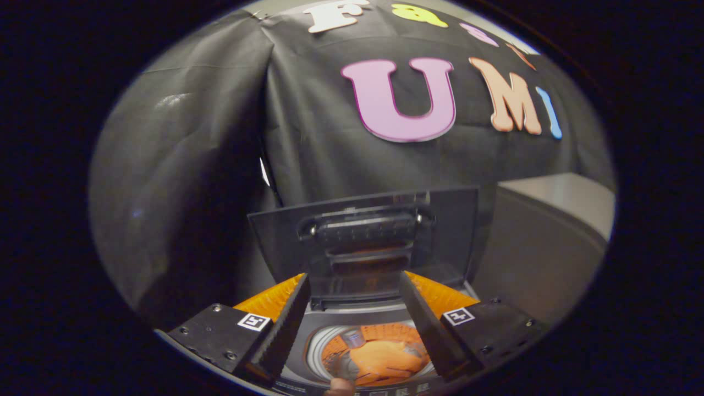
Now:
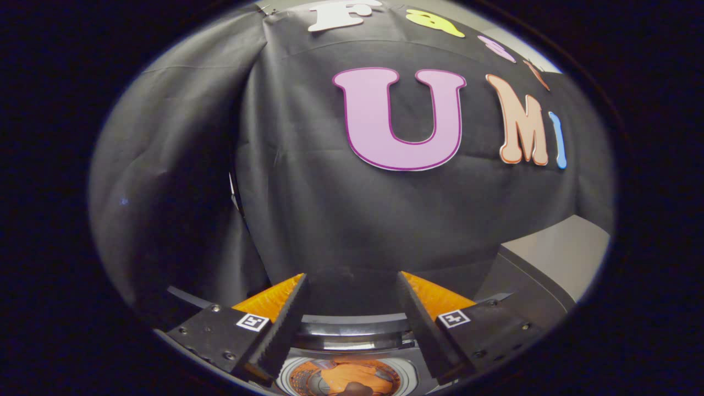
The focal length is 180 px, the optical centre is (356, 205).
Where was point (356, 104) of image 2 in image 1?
[364, 91]
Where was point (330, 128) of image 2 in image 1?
[345, 112]
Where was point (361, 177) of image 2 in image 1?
[375, 144]
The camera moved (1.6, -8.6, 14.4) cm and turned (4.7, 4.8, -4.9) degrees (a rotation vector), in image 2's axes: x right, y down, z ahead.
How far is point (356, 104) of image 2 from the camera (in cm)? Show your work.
Same point in image 1: (364, 91)
Lens distortion: too large to triangulate
Depth by eye ≈ 29.3 cm
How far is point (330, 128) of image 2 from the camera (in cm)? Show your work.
Same point in image 1: (345, 112)
Lens distortion: too large to triangulate
Depth by eye ≈ 31.5 cm
